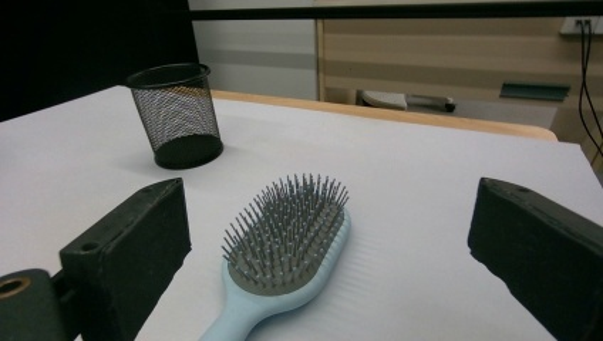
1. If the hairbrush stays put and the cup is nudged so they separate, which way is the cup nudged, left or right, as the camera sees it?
left
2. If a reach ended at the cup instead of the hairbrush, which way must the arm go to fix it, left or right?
right
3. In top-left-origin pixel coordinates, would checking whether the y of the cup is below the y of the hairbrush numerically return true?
yes
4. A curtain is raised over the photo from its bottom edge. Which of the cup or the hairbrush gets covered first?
the hairbrush
